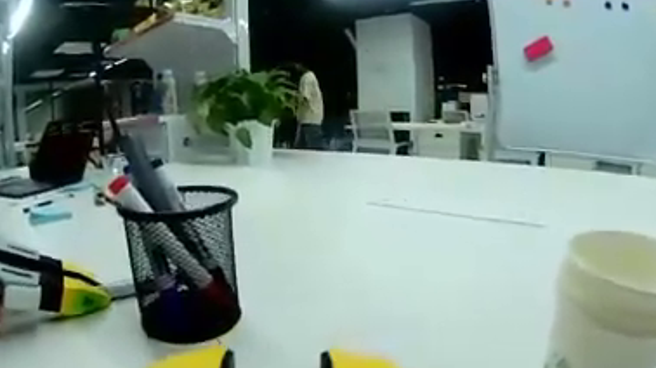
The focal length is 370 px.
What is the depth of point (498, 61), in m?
1.093
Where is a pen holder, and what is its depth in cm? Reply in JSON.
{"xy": [181, 249], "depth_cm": 22.5}
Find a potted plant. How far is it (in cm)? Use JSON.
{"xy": [243, 105], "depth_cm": 107.0}
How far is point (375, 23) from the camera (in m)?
5.821
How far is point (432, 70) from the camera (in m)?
5.948
